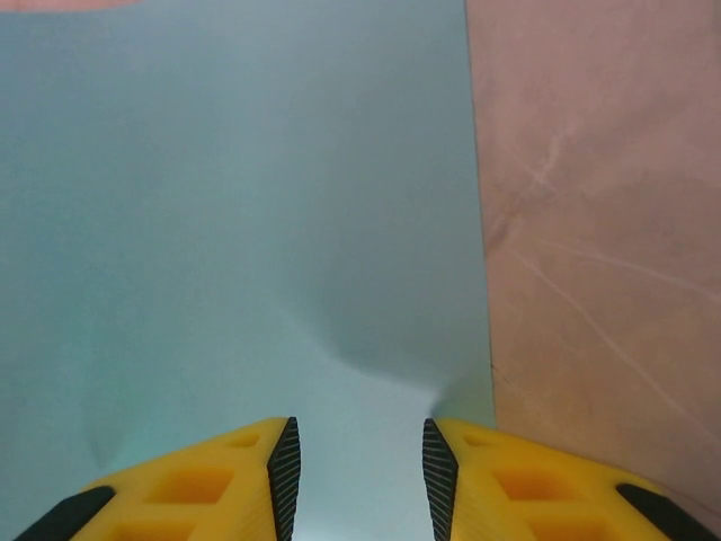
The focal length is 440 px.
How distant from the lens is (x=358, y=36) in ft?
0.234

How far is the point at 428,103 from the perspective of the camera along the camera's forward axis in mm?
67

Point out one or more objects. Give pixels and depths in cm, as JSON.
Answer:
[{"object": "paper", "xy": [227, 203], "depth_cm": 10.3}]

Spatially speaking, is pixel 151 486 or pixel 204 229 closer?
pixel 151 486

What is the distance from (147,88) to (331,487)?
0.114 m

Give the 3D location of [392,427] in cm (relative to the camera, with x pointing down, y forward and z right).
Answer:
(3.6, 10.1, 0.9)

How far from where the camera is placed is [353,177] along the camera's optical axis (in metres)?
0.083

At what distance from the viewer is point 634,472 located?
0.217ft

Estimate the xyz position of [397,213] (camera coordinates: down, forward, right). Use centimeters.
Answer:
(-1.0, 7.9, 0.7)

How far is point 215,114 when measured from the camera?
9.6cm

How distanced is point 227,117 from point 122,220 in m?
0.047

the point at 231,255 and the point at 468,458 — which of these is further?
the point at 231,255

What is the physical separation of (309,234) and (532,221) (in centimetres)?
4.9

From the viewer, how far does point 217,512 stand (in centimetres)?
5.7

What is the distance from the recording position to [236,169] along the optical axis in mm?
99

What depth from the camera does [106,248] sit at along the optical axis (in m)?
0.125

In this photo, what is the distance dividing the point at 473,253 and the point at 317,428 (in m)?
0.072

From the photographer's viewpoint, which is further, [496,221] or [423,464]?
[423,464]
